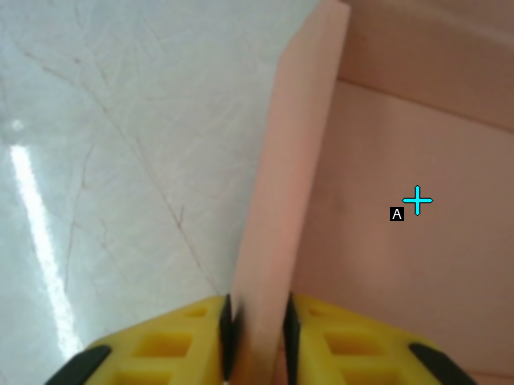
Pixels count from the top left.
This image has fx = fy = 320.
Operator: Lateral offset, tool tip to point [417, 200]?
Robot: 63 mm right
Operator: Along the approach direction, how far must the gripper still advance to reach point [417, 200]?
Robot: 41 mm
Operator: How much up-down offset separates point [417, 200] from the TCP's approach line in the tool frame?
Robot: 16 mm up
